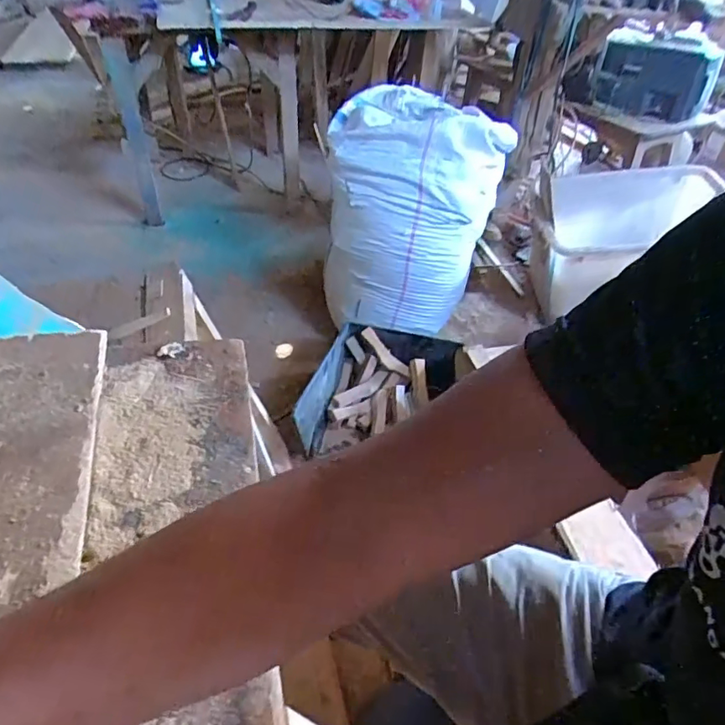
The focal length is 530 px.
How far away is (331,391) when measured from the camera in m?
1.44

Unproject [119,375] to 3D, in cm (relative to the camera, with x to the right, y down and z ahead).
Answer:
(-22.0, 1.2, 47.9)

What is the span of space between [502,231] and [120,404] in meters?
1.87

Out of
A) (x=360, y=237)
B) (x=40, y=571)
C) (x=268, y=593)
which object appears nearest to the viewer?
(x=268, y=593)

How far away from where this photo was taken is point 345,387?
4.771 feet

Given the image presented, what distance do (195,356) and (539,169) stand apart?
1870 millimetres

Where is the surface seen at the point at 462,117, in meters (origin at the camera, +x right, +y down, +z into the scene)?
(0.246, -0.600, 1.298)

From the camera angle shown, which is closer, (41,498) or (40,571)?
(40,571)

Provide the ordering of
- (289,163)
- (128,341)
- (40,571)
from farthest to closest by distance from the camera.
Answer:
(289,163), (128,341), (40,571)

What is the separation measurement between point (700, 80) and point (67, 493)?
216.9 centimetres

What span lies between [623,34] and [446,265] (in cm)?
93.0

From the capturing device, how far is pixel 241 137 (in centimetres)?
239.7

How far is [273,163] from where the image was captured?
93.56 inches

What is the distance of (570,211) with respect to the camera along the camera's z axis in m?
1.65

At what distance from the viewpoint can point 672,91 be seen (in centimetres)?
175.5

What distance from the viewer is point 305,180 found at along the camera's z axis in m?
2.18

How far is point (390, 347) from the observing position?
1523 millimetres

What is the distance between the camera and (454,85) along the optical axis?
2517 mm

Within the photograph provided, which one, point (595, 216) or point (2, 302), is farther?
point (595, 216)

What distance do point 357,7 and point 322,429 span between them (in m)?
1.31

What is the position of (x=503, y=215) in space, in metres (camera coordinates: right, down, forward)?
(0.555, -0.578, 2.077)

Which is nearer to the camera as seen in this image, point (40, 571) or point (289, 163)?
point (40, 571)

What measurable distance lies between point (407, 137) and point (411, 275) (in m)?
0.36
